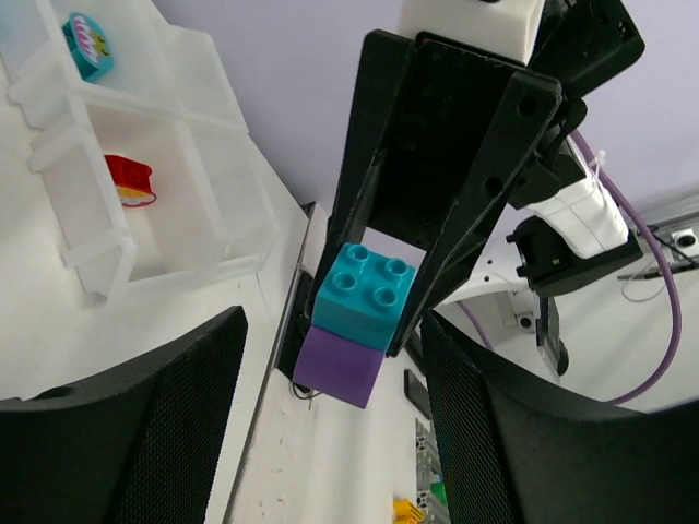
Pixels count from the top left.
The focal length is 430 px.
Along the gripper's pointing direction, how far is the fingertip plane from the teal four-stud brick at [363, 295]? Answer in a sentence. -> The teal four-stud brick at [363, 295] is 1.0 cm ahead.
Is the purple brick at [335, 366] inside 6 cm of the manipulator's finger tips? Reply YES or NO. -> YES
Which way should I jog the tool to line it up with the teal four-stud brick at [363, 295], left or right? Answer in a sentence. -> It's right for the teal four-stud brick at [363, 295].
